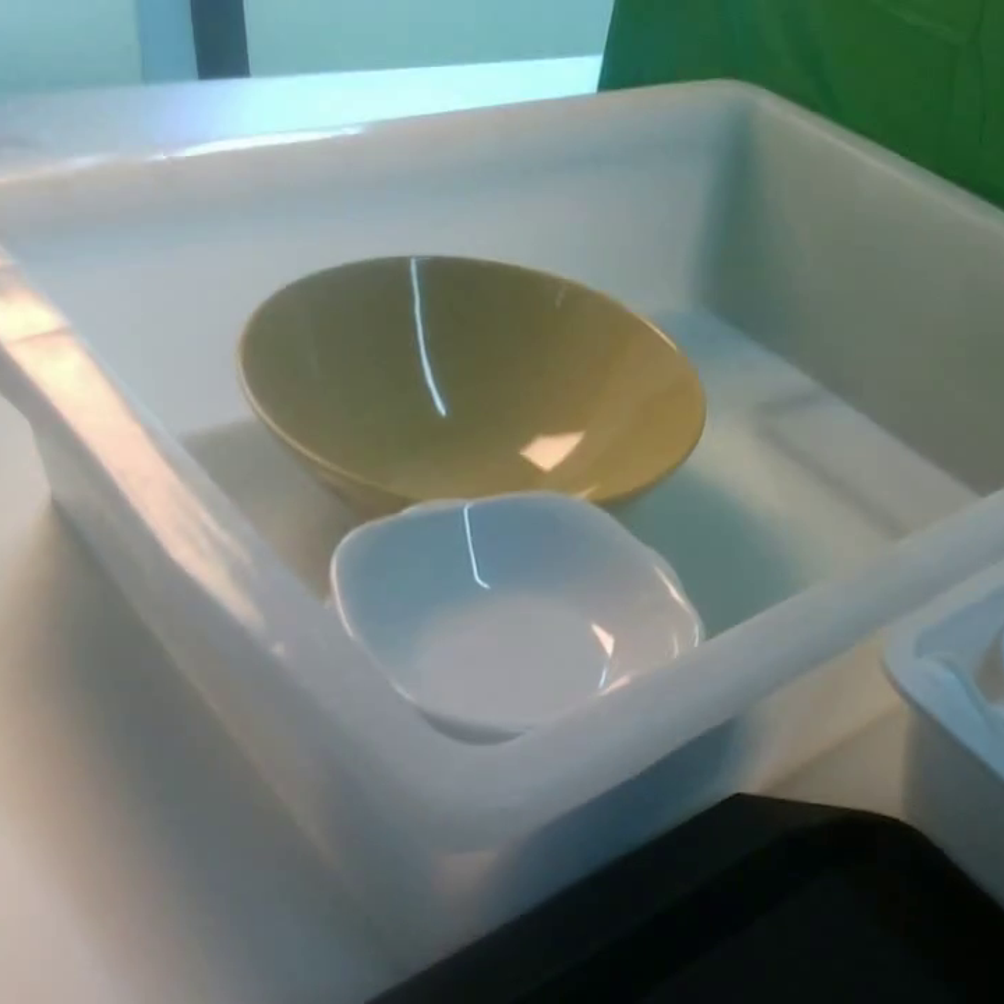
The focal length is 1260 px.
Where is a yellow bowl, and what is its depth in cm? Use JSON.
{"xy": [452, 378], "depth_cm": 70.0}
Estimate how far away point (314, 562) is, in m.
0.632
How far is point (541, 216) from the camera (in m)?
0.774
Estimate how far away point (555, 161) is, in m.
0.759
